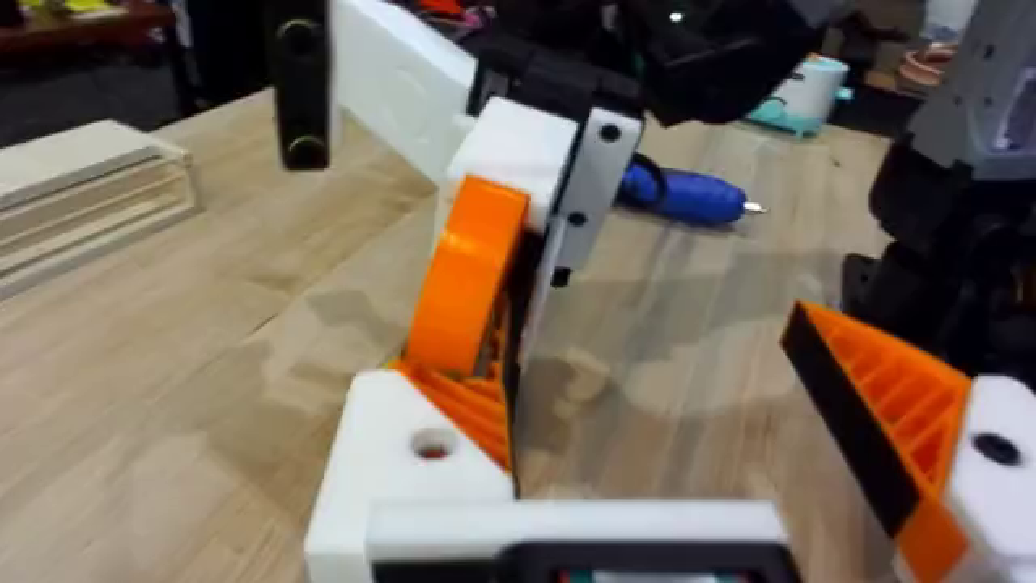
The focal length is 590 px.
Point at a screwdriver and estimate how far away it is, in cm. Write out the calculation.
Position in the image: (703, 201)
Endpoints: (688, 221), (698, 174)
Size in the image = √((698 − 688)² + (221 − 174)²) = 48 px
True size ≈ 4.5 cm
Depth = focal length × true size ÷ size in the image = 590 × 4.5 ÷ 48 = 55.3 cm
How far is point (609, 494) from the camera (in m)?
0.328
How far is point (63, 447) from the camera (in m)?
0.318
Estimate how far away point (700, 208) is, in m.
0.556
